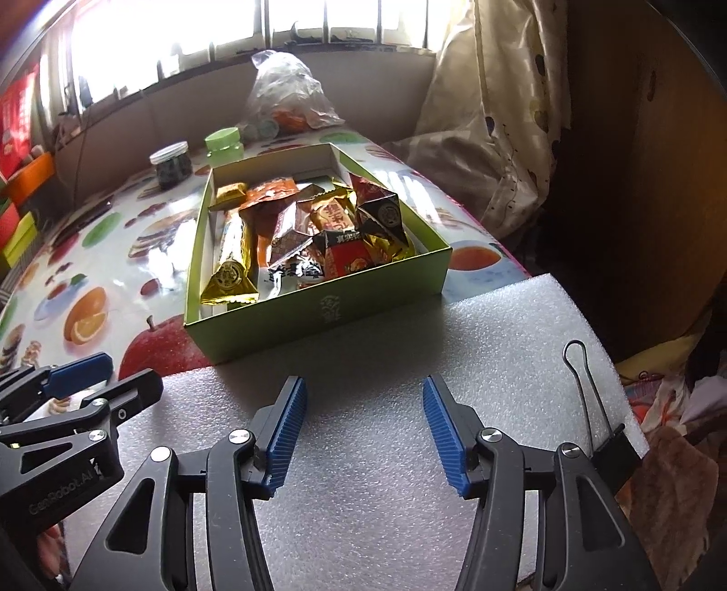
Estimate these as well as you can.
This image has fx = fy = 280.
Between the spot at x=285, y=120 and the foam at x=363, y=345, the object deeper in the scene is the spot at x=285, y=120.
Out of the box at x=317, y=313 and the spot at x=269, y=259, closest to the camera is the box at x=317, y=313.
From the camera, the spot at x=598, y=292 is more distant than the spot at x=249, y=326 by 45.3 centimetres.
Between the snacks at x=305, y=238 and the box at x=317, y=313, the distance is 5.0 centimetres.
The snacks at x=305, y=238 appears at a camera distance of 16.2 centimetres.
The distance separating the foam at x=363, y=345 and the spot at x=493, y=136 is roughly 56.8 centimetres.
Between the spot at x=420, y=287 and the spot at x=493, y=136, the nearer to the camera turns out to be the spot at x=420, y=287.
